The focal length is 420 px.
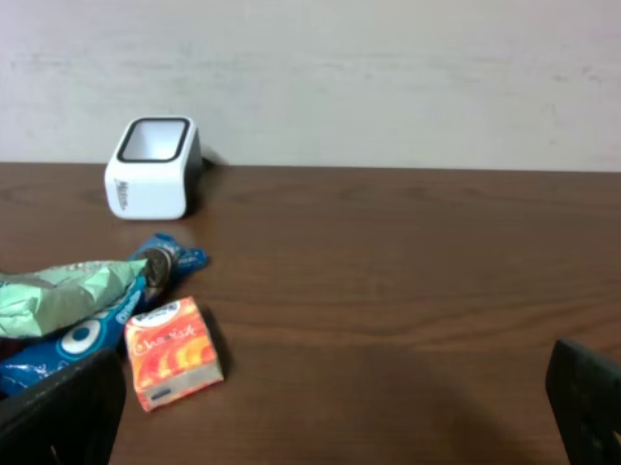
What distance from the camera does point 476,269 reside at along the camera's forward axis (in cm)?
39.5

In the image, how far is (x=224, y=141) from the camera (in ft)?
1.976

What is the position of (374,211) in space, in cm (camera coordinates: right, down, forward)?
(7.6, -2.5, 49.4)

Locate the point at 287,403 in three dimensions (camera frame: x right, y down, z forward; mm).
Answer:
(-15, 113, 276)

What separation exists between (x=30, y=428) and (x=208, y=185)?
1.686 ft

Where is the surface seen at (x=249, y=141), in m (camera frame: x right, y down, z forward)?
(-0.087, -0.129, 0.599)

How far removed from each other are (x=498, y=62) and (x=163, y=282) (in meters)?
0.471

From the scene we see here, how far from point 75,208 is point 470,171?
0.518m

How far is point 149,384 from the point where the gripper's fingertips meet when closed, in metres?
0.203

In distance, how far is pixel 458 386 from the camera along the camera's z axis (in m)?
0.282

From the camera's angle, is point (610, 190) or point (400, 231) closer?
point (400, 231)

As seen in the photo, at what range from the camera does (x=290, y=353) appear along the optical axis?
1.028ft

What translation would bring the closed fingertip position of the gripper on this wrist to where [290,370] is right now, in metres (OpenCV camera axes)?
(-0.018, 0.063, 0.204)

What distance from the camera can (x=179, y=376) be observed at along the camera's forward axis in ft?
0.878

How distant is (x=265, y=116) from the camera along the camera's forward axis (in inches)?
22.80

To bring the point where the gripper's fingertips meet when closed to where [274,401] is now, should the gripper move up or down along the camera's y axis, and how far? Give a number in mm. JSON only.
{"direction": "down", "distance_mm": 77}

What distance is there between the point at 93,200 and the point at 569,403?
55.9cm

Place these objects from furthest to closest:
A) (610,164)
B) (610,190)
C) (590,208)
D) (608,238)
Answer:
(610,164) > (610,190) > (590,208) > (608,238)

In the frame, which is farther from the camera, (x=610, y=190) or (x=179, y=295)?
(x=610, y=190)

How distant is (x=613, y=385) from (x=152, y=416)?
0.268 meters

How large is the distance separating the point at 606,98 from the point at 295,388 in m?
0.544

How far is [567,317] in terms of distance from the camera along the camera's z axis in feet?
1.099

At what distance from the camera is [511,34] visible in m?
0.499

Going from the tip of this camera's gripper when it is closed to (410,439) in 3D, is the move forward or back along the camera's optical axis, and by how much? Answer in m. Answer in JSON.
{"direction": "forward", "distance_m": 0.156}

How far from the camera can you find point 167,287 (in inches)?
14.95

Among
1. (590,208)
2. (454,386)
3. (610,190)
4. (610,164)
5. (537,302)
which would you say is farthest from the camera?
(610,164)

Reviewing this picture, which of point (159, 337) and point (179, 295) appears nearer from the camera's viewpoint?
point (159, 337)
